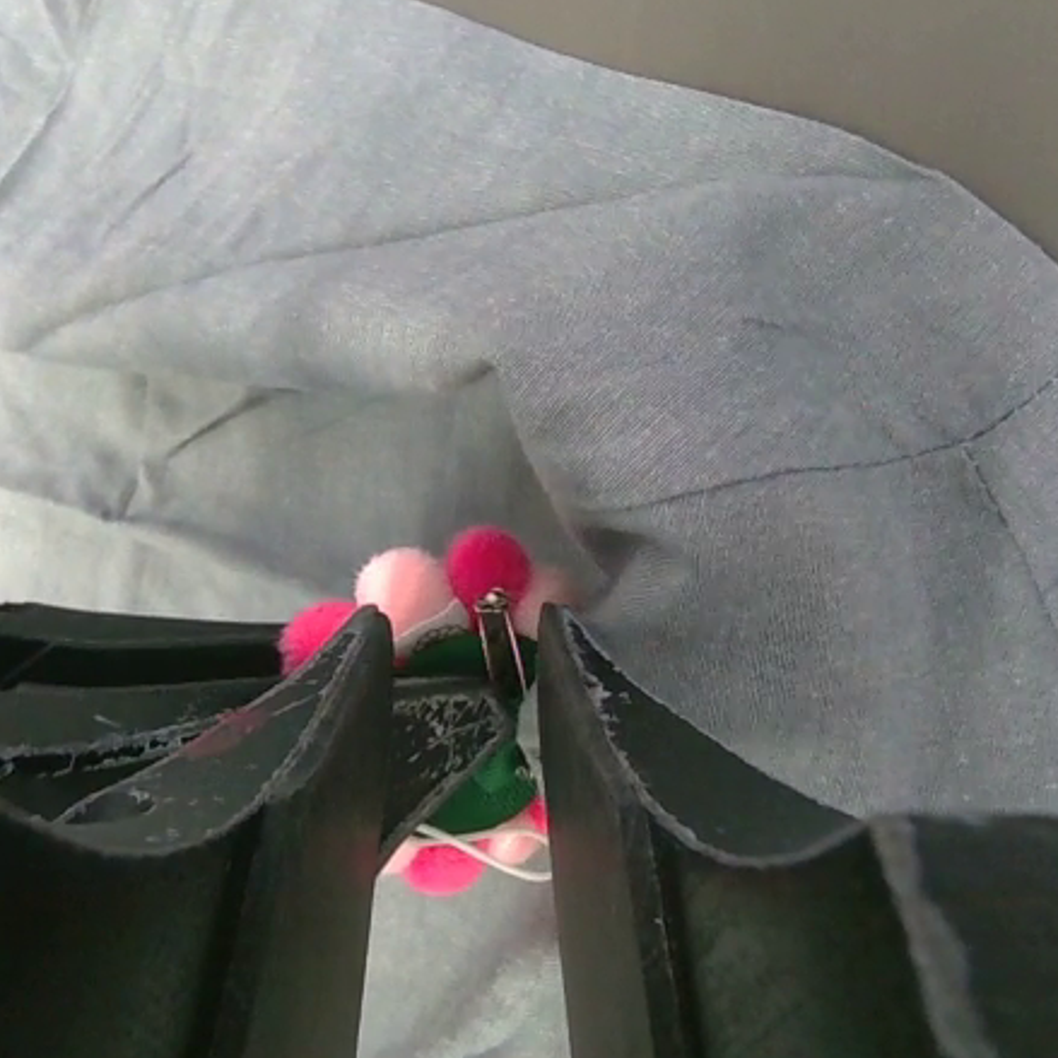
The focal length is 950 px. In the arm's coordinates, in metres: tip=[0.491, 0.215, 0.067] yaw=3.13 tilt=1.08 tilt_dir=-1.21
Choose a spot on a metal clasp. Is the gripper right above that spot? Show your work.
Metal clasp: pixel (495, 627)
Going straight down, the gripper lands at: (491, 621)
Error right in the image ≈ 0.001 m
Error up in the image ≈ -0.001 m
Image right, in the arm's axes = (cos(yaw), sin(yaw)) = (cos(3.13), sin(3.13)) = (-1.000, 0.012)
Image up, in the arm's axes = (-sin(yaw), cos(yaw)) = (-0.012, -1.000)
Move = error right × image right + error up × image up = 0.001 × (-1.000, 0.012) + (-0.001) × (-0.012, -1.000) = (-0.001, 0.001) m
New position = tip + move = (0.491, 0.215) + (-0.001, 0.001) = (0.490, 0.216) m
Length of the move = √((-0.001)² + 0.001²) = 0.001 m
Lined up (within 0.02 m)? 0.001 < 0.02, so yes
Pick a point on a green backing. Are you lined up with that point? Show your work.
Green backing: pixel (483, 796)
Going straight down, the gripper lands at: (491, 621)
Error right in the image ≈ -0.004 m
Error up in the image ≈ -0.029 m
Image right, in the arm's axes = (cos(yaw), sin(yaw)) = (cos(3.13), sin(3.13)) = (-1.000, 0.012)
Image up, in the arm's axes = (-sin(yaw), cos(yaw)) = (-0.012, -1.000)
Move = error right × image right + error up × image up = -0.004 × (-1.000, 0.012) + (-0.029) × (-0.012, -1.000) = (0.004, 0.029) m
New position = tip + move = (0.491, 0.215) + (0.004, 0.029) = (0.495, 0.244) m
Length of the move = √(0.004² + 0.029²) = 0.029 m
Lined up (within 0.02 m)? 0.029 ≥ 0.02, so no
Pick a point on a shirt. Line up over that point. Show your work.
Shirt: pixel (801, 391)
Going straight down, the gripper lands at: (491, 621)
Error right in the image ≈ 0.046 m
Error up in the image ≈ 0.038 m
Image right, in the arm's axes = (cos(yaw), sin(yaw)) = (cos(3.13), sin(3.13)) = (-1.000, 0.012)
Image up, in the arm's axes = (-sin(yaw), cos(yaw)) = (-0.012, -1.000)
Move = error right × image right + error up × image up = 0.046 × (-1.000, 0.012) + 0.038 × (-0.012, -1.000) = (-0.046, -0.037) m
New position = tip + move = (0.491, 0.215) + (-0.046, -0.037) = (0.445, 0.178) m
Length of the move = √((-0.046)² + (-0.037)²) = 0.059 m
Already lined up (within 0.02 m)? 0.059 ≥ 0.02, so no
